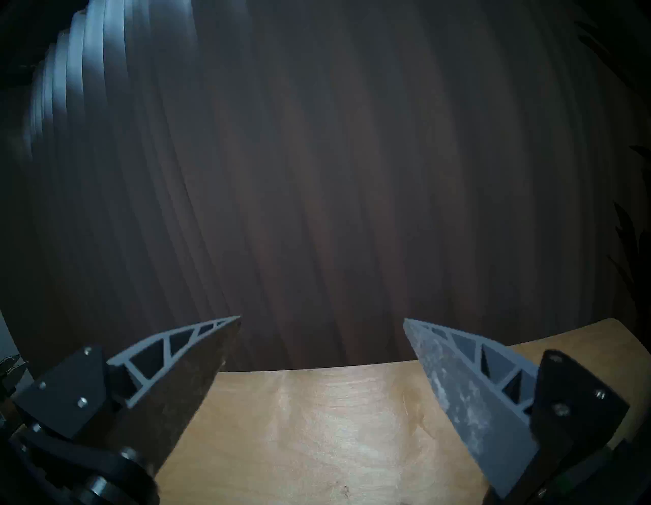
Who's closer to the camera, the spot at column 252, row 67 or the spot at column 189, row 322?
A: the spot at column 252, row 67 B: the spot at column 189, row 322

A: the spot at column 252, row 67

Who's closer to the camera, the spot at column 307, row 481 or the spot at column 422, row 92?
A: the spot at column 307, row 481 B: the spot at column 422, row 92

A: the spot at column 307, row 481

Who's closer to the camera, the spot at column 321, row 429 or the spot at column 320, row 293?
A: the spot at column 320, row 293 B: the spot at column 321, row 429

B: the spot at column 321, row 429

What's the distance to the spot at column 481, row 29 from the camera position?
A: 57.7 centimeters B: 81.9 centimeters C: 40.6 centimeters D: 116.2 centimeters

A: 57.7 centimeters

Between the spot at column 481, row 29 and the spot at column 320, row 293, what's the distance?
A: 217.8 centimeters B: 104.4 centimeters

B: 104.4 centimeters

